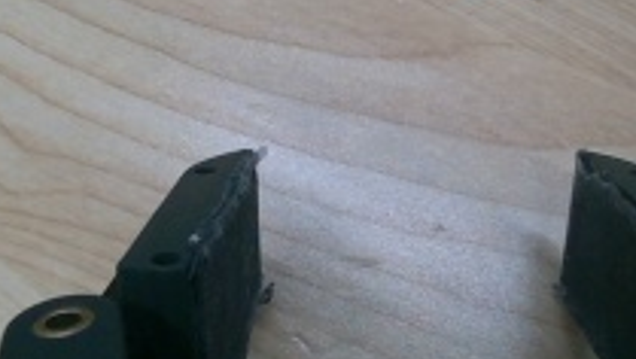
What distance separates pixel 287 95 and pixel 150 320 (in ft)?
0.222

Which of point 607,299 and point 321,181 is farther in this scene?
point 321,181

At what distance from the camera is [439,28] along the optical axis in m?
0.134

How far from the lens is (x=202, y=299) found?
69 mm

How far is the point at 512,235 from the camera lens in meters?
0.111

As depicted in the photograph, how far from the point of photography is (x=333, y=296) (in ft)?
0.355

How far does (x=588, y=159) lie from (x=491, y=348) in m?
0.033

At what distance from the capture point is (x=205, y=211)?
79mm

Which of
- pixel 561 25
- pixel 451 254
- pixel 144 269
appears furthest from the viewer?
pixel 561 25

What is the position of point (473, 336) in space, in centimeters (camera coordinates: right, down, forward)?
(2.5, 2.5, 10.3)

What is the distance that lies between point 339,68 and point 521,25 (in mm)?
39

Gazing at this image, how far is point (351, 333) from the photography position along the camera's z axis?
0.105 metres

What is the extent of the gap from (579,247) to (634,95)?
47 mm

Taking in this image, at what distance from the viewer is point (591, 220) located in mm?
86

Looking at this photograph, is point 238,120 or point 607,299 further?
point 238,120

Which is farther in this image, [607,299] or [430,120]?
[430,120]

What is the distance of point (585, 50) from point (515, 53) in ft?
0.047

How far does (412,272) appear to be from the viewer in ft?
0.359

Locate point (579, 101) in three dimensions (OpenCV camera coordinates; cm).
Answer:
(5.0, -1.5, 12.3)

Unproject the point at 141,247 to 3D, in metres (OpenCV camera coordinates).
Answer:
(-0.019, 0.007, 0.072)

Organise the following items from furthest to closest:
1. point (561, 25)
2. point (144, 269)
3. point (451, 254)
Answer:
point (561, 25)
point (451, 254)
point (144, 269)

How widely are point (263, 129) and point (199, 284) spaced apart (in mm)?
60

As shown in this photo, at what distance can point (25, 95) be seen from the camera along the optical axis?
133 mm
